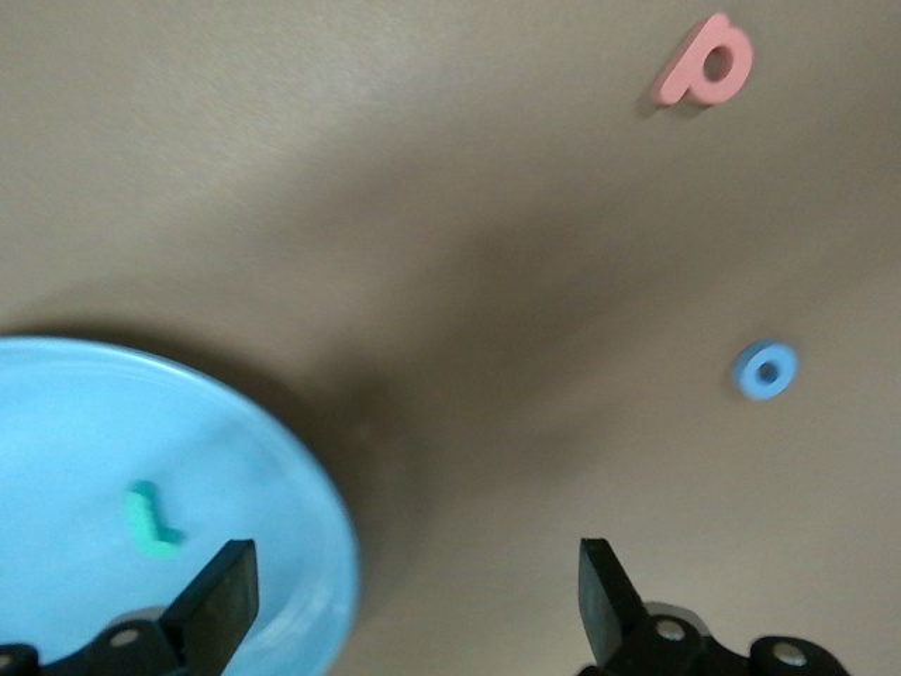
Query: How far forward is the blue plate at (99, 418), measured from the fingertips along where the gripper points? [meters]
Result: 0.039
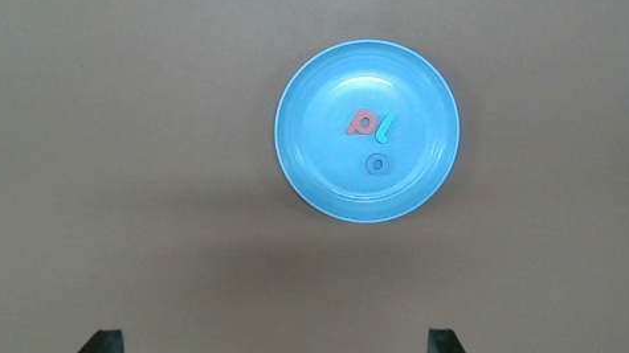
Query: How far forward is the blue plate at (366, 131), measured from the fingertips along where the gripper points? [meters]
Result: 0.406
